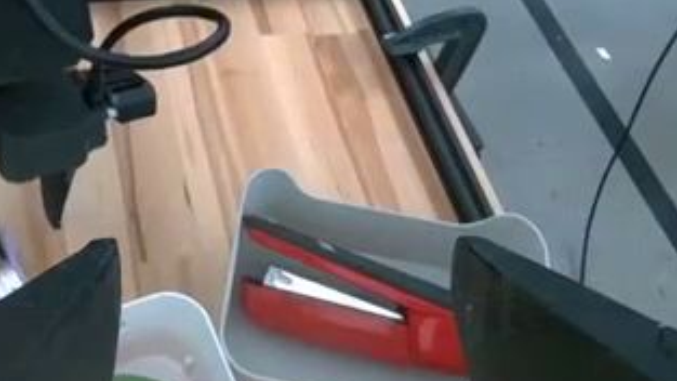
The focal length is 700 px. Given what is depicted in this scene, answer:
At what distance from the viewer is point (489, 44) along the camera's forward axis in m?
1.964

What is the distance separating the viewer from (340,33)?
64.1 centimetres

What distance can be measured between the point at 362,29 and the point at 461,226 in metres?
0.241

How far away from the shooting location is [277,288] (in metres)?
0.450

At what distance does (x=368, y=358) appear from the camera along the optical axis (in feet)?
1.552

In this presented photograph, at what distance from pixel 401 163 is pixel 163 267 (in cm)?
21.1

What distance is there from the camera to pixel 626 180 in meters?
1.814

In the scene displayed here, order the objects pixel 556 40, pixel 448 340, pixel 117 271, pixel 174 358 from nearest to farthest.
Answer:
pixel 117 271
pixel 174 358
pixel 448 340
pixel 556 40

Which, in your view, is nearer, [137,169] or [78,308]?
[78,308]

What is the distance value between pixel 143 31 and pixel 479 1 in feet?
5.335

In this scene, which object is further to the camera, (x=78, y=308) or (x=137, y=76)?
(x=137, y=76)

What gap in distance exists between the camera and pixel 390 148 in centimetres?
58.3

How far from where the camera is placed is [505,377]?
0.096 metres

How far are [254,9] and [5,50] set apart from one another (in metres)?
0.365

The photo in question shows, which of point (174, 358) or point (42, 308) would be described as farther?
point (174, 358)

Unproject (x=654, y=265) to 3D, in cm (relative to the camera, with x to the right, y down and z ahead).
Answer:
(69.0, 16.1, 169.1)

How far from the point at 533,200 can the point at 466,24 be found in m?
1.139

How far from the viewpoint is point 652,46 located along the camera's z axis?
211.6cm

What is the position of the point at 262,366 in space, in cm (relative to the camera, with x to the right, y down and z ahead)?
(-5.0, 11.2, 45.1)

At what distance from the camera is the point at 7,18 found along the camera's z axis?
0.280 meters

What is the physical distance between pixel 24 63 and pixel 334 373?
0.276 m

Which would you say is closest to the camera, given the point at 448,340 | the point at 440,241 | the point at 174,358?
the point at 174,358

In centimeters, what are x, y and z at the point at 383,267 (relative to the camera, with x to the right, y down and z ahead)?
(2.7, 4.9, 46.7)
